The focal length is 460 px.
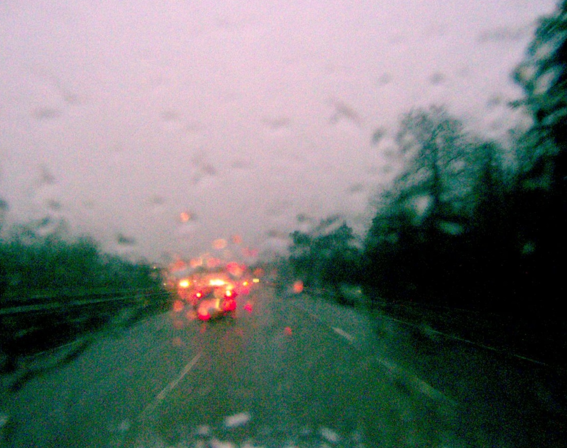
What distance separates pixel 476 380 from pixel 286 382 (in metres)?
3.11

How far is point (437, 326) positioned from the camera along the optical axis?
52.6 ft

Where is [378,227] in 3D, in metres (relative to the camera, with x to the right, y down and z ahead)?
(8.29, 0.41, 40.79)

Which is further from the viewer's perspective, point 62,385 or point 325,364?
point 325,364

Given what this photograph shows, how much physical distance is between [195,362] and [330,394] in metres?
3.31

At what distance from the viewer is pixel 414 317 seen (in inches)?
757

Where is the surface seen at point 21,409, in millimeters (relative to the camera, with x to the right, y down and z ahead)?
(-3200, 2226, 5208)

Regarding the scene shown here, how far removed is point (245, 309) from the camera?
16283mm

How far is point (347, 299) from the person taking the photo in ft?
100

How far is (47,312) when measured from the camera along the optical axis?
512 inches

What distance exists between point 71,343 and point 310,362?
6.68 metres

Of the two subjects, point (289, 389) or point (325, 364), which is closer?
point (289, 389)

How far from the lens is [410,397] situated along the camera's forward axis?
6002mm

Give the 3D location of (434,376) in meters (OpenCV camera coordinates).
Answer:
(2.41, 2.41, 7.20)

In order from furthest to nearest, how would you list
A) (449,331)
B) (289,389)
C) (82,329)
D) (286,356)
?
(449,331), (82,329), (286,356), (289,389)

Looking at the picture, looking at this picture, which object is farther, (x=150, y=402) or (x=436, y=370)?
(x=436, y=370)

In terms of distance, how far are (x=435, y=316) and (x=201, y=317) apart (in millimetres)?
10691

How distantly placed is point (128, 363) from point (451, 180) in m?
35.8

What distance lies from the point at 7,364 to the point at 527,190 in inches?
928

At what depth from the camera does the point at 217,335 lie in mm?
15909

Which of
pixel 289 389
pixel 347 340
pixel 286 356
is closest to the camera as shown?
pixel 289 389

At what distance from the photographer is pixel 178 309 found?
51.7 feet

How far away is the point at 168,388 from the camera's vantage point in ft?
20.7
